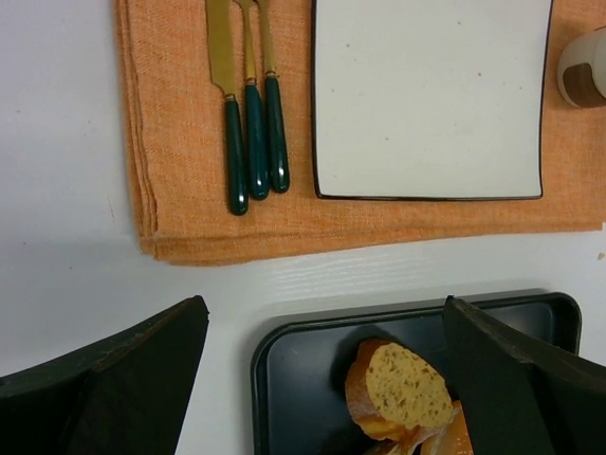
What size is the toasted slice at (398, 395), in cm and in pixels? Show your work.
Actual size ≈ 7.8 cm
Opposite edges: (380, 440), (416, 355)
Size in pixels = √((416 − 380)² + (440 − 355)²) = 92 px
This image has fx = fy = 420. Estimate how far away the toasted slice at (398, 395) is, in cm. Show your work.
Depth = focal length × actual size ÷ size in pixels = 420 × 7.8 ÷ 92 = 35.6 cm
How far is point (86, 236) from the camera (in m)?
0.289
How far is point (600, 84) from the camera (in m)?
0.350
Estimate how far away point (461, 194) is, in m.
0.357
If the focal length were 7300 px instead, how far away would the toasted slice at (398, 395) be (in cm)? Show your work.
Depth = focal length × actual size ÷ size in pixels = 7300 × 7.8 ÷ 92 = 618.9 cm
